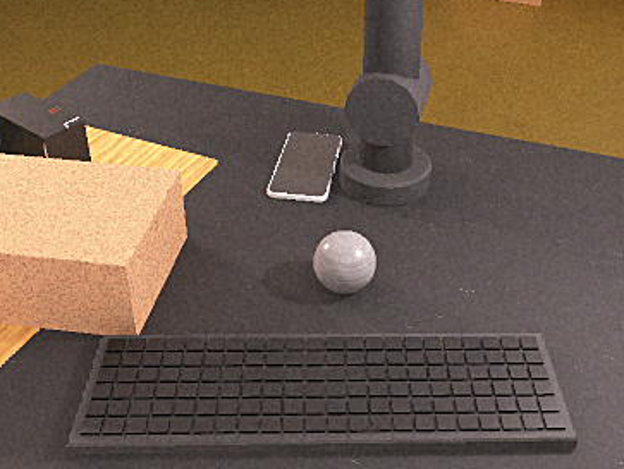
Operator: What's the camera depth reading for the box at (36, 243), in centimetres? Round it. Use a full sentence.
Robot: Measured from the camera, the box at (36, 243) is 77 cm away.
Operator: How far off is the point at (509, 308) from whoever took this picture, in centimetres? Round it. Use a full sentence.
Robot: Measured from the camera, the point at (509, 308) is 83 cm away.
Operator: Checking: how far is the keyboard at (320, 394) from the box at (36, 243), in centimetres? Round it. Use a full sentence.
Robot: The actual distance between the keyboard at (320, 394) and the box at (36, 243) is close to 31 cm.
Operator: Tell me the distance from the viewpoint to the point at (172, 200). Give it in centimetres. Round it. Use a full sentence.
Robot: Along the camera's viewing axis, the point at (172, 200) is 86 cm out.
Operator: Guess how far the ball at (344, 261) is from the lens. Give it in centimetres. Round it. Tell me briefly.
Robot: The ball at (344, 261) is at a depth of 81 cm.
Operator: What's the distance from my viewpoint to the keyboard at (320, 394), in centimetres? Round it. Use a full sentence.
Robot: From the lens, the keyboard at (320, 394) is about 72 cm away.
Operator: Where along the depth axis is the point at (447, 395), counting from the camera, in centimetres? Round it. Use a full sentence.
Robot: Looking through the camera, the point at (447, 395) is about 72 cm away.
